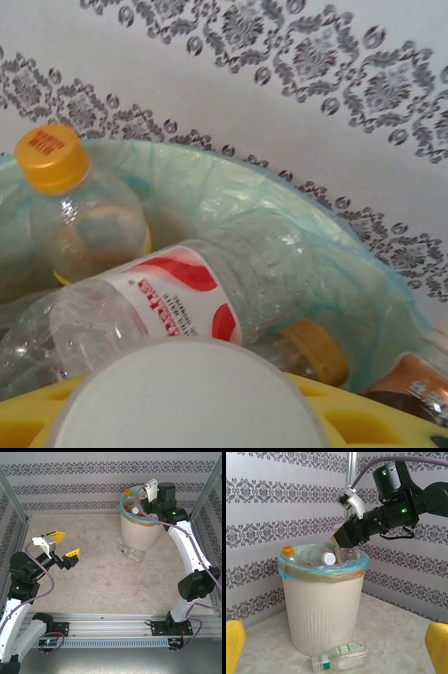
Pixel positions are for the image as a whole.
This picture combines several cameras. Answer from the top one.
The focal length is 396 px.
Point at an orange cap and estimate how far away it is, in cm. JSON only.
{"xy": [51, 158], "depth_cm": 17.4}
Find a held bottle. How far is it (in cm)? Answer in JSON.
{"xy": [187, 411], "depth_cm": 5.7}
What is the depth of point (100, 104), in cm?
37.9
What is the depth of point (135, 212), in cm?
22.2
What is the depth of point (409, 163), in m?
0.326
